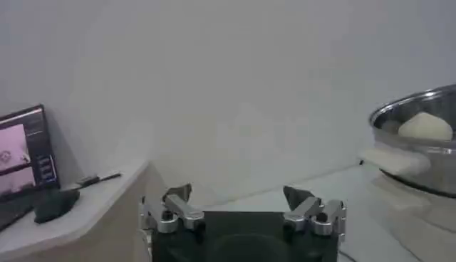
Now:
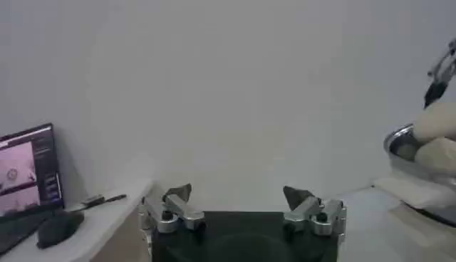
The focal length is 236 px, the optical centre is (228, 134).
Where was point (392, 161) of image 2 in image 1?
[376, 135]
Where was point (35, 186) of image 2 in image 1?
[30, 168]
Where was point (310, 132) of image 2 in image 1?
[300, 112]
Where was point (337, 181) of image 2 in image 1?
[326, 159]
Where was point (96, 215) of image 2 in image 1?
[91, 193]
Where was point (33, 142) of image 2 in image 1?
[24, 125]
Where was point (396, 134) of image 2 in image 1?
[381, 110]
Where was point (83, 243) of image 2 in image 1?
[79, 217]
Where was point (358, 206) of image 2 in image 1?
[345, 182]
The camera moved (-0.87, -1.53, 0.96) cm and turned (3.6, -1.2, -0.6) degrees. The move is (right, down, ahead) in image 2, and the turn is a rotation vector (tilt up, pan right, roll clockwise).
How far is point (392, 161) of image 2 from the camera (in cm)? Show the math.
Same point in image 1: (376, 135)
Lens distortion: small
Without the rotation = (376, 135) rotated by (-3.6, 1.2, 0.6) degrees = (383, 152)
Shift in x = 383 - 392 = -9 px, too small to triangulate
Depth ≈ 35.5 cm
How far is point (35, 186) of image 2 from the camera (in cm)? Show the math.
Same point in image 1: (30, 168)
Lens distortion: small
Without the rotation = (30, 168) rotated by (-3.6, 1.2, 0.6) degrees = (36, 181)
Shift in y = 181 - 186 = -5 px, too small to triangulate
Depth ≈ 65.3 cm
